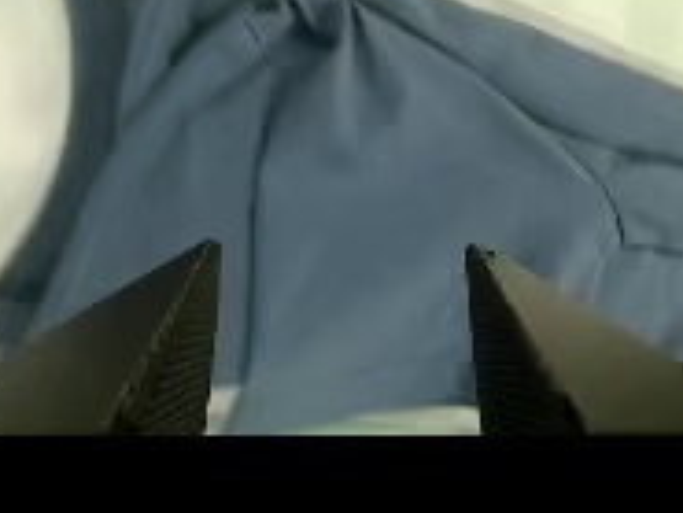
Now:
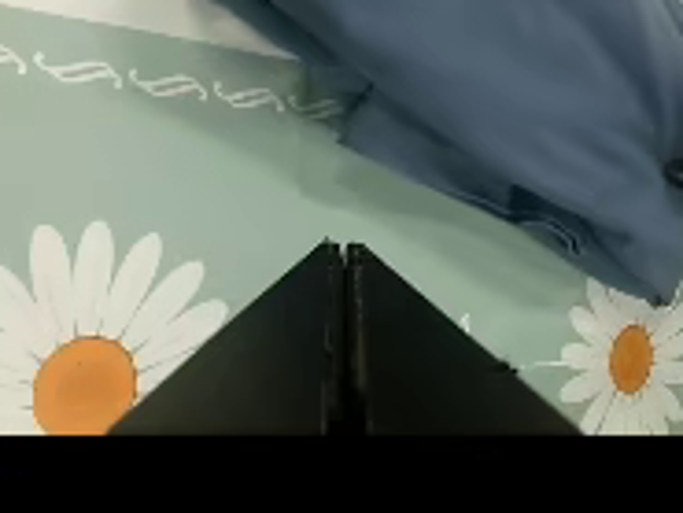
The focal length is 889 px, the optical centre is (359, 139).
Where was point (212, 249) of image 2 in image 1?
out of view
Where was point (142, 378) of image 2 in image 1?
out of view
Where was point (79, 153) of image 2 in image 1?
out of view
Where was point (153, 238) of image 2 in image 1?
out of view
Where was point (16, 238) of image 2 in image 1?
out of view
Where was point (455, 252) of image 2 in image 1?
out of view
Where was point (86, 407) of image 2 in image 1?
out of view
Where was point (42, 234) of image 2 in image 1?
out of view
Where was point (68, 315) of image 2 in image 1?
out of view
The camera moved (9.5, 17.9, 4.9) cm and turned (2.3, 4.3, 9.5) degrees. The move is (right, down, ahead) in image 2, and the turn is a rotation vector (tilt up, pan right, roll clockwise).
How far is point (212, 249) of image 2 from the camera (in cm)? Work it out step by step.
In image 1: out of view, so can't triangulate
Estimated depth ≈ 34.5 cm
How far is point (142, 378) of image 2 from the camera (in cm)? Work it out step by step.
In image 1: out of view, so can't triangulate
Estimated depth ≈ 32.8 cm
